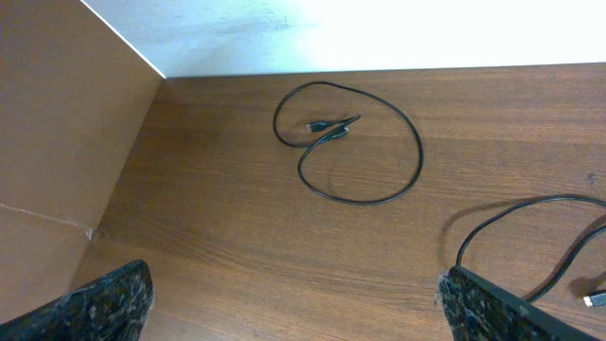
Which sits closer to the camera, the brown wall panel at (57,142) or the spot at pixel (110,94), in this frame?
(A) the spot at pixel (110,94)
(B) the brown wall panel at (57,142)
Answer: (B)
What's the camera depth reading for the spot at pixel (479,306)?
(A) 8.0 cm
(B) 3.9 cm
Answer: (A)
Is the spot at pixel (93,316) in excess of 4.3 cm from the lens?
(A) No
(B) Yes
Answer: (B)
